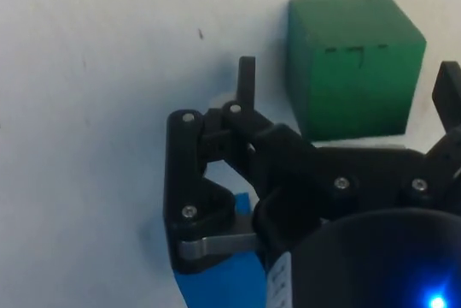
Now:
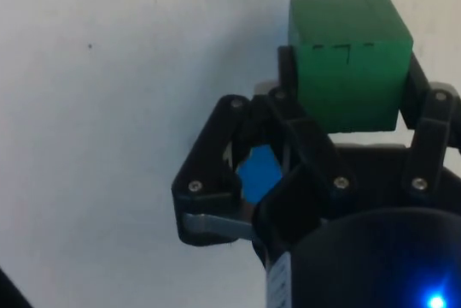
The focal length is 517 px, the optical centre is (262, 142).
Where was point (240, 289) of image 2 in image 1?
out of view
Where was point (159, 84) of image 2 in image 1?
[100, 168]
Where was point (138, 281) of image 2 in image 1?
out of view
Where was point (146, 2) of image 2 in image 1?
[76, 71]
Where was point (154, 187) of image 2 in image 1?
[99, 287]
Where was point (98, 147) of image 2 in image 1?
[22, 249]
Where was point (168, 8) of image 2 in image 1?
[108, 77]
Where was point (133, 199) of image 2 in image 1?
[73, 303]
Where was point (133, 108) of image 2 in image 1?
[67, 199]
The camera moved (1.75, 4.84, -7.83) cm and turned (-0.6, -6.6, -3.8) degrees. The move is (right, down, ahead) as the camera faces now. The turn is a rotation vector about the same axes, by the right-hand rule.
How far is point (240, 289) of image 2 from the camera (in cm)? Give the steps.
Match in image 1: out of view, so can't triangulate
Depth ≈ 52.6 cm
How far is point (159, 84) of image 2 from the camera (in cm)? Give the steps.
Match in image 1: (100, 168)
Lens distortion: small
With the camera's turn undone = (100, 168) rotated by (0.6, 6.6, 3.8) degrees = (162, 153)
Disparity in y = 153 - 84 = 69 px
Pixels from centre = 153 - 142 = 11 px
Depth = (focal length · move down - pixels from centre · move ahead) / disparity = (517 · 4.84 - 11 · (-7.83)) / 69 = (2502.28 - (-86.13)) / 69 = 2588.41 / 69 = 37.5 cm
